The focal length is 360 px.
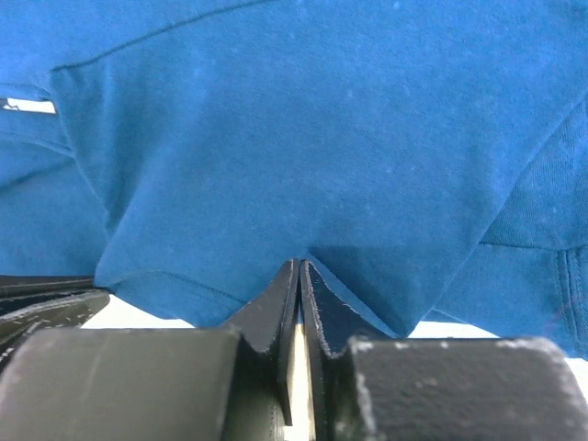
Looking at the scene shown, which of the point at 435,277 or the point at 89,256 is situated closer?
the point at 435,277

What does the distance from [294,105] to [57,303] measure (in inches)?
5.67

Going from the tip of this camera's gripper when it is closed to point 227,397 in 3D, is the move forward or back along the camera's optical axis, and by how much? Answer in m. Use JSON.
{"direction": "back", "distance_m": 0.113}

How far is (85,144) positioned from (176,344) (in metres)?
0.156

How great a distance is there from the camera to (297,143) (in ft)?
0.491

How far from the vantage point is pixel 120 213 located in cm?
17.7

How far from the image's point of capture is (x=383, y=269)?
0.159 m

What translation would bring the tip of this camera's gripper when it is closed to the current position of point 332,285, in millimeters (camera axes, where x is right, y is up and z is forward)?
(15, -9, 15)

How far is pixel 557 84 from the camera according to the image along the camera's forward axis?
4.98 inches

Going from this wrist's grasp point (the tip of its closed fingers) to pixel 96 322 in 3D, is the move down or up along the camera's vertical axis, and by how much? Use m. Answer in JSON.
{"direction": "down", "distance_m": 0.046}

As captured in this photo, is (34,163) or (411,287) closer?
(411,287)

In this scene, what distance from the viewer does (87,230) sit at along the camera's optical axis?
203 millimetres

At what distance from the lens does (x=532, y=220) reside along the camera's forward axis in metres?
0.144

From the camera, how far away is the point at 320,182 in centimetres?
15.2

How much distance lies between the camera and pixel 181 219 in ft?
0.557

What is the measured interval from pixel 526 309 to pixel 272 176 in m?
0.123

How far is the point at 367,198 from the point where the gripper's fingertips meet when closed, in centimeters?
4.1

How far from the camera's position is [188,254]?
0.579 feet

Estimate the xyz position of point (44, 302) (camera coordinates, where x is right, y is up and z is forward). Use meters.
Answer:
(-0.119, -0.035, 0.165)

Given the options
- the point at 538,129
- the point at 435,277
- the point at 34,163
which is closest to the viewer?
the point at 538,129

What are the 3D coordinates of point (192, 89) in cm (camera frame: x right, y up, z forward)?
(-4.5, 5.6, 14.9)

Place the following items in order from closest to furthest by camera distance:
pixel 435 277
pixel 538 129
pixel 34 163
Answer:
pixel 538 129, pixel 435 277, pixel 34 163

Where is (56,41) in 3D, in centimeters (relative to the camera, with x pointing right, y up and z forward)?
(-10.3, 7.7, 14.9)

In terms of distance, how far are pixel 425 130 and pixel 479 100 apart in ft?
0.069

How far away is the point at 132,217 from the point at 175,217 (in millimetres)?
22

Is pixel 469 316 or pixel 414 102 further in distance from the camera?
pixel 469 316

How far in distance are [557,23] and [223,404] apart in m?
0.154
